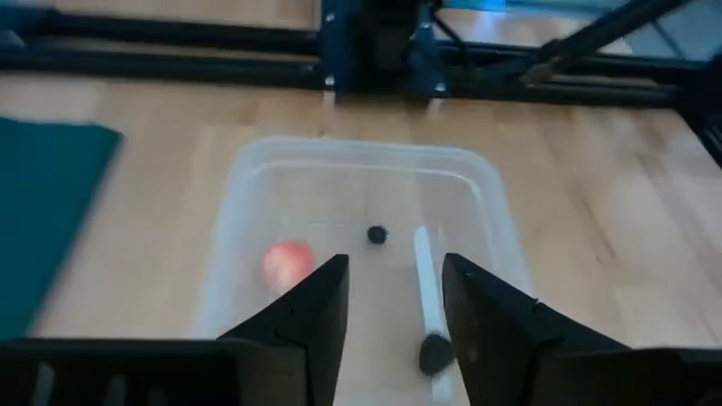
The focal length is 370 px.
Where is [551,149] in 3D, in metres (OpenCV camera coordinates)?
(0.184, -0.057, 0.358)

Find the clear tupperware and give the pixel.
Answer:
[361,226]

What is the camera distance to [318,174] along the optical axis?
255 millimetres

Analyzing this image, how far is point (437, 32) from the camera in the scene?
1.342ft

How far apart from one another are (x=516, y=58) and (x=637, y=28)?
0.347ft

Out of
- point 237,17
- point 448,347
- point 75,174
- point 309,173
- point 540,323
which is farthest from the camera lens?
point 237,17

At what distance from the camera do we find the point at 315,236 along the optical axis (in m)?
0.28

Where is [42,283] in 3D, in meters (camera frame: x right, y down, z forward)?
(-0.208, 0.050, 0.234)

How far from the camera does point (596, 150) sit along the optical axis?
36.3cm

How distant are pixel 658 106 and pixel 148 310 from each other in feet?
1.75

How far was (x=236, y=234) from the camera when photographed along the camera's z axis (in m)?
0.20

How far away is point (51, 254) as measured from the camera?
245 millimetres

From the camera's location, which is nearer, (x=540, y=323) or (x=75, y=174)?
(x=540, y=323)

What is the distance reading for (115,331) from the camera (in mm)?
232

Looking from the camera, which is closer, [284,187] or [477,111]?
[284,187]

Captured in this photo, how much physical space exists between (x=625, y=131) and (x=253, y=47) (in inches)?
15.84

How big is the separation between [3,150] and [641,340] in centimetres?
50.3

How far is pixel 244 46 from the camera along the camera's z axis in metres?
0.38
